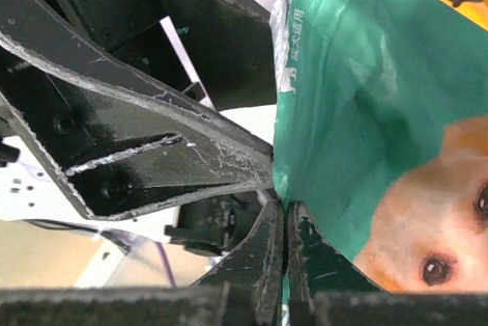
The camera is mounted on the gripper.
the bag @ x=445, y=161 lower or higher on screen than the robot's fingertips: Higher.
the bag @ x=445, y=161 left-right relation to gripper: Right.
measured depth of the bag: 15.3 cm.
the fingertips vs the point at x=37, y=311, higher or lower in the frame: Higher.
